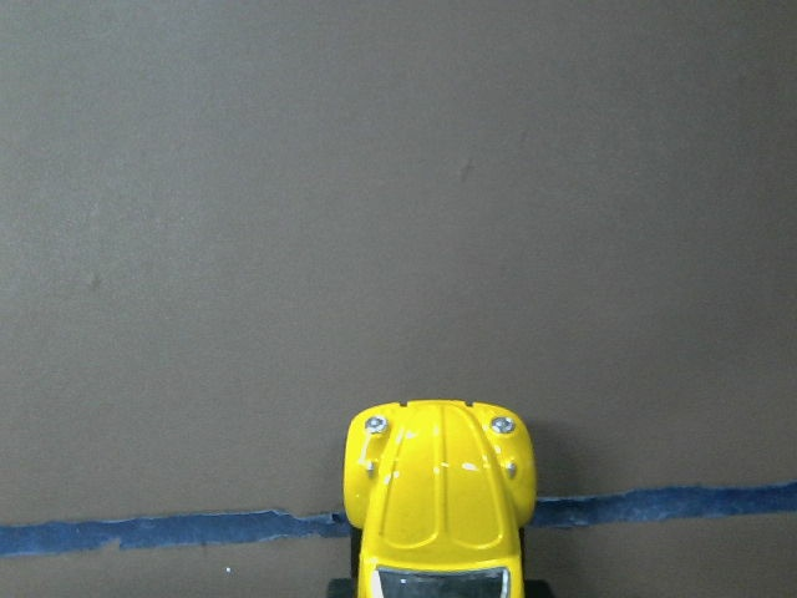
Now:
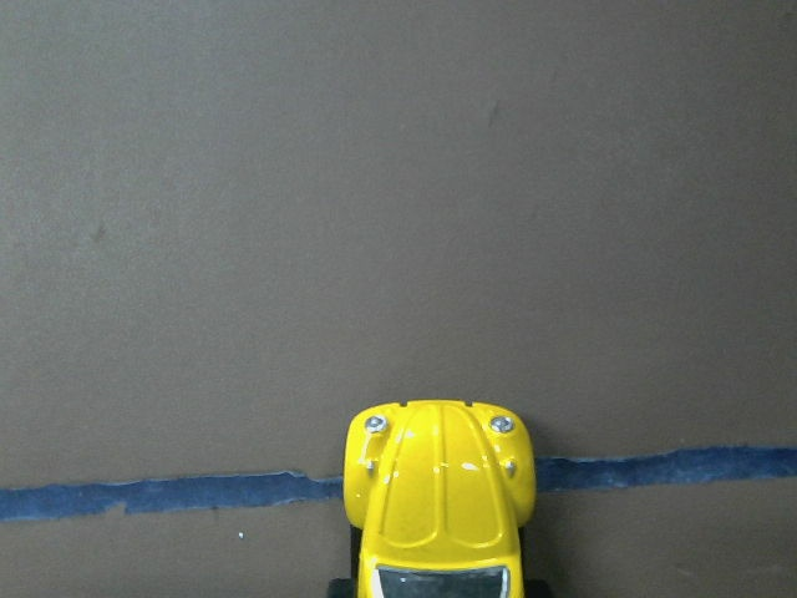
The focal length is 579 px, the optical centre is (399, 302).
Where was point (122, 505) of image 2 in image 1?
[117, 541]
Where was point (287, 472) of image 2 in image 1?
[271, 511]
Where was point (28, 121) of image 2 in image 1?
[27, 176]
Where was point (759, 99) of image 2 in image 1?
[717, 155]
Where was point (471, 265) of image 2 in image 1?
[445, 314]
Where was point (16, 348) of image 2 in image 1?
[17, 392]
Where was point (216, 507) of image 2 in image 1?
[205, 543]
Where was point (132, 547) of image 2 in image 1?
[126, 581]
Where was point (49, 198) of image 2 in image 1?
[47, 249]
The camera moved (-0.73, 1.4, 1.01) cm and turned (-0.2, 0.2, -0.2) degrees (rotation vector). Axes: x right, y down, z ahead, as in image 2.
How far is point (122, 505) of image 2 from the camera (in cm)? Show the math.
Match in image 1: (117, 541)
Lens distortion: small
Corrected for the turn = (117, 541) rotated by (0.2, -0.2, 0.2) degrees = (114, 538)
Shift in y = 538 − 505 = 33 px
Pixels from centre = 538 − 302 = 236 px
Depth = (focal length × move down − pixels from centre × move ahead) / shift = (579 × 1.4 − 236 × 1.01) / 33 = (810.6 − 238.36) / 33 = 572.24 / 33 = 17.3 cm
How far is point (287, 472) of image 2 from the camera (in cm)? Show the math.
Match in image 1: (271, 511)
Lens distortion: small
Corrected for the turn = (271, 511) rotated by (0.2, -0.2, 0.2) degrees = (268, 508)
Shift in y = 508 − 472 = 36 px
Pixels from centre = 508 − 302 = 206 px
Depth = (focal length × move down − pixels from centre × move ahead) / shift = (579 × 1.4 − 206 × 1.01) / 36 = (810.6 − 208.06) / 36 = 602.54 / 36 = 16.7 cm
